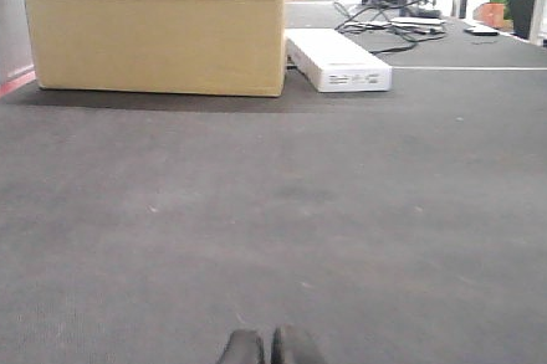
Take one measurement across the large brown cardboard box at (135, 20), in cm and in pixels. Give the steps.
Real size ≈ 44.5 cm
Edge pixels: (29, 20), (282, 20)
Size in the image = 282 - 29 = 253 px
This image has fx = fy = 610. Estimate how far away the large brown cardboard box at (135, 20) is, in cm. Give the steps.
Depth = focal length · real size / size in the image = 610 · 44.5 / 253 = 107.3 cm
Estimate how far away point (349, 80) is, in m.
1.152
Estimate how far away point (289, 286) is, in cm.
49.4
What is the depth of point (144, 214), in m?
0.627
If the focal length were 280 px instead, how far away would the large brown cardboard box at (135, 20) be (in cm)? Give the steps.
Depth = focal length · real size / size in the image = 280 · 44.5 / 253 = 49.2 cm
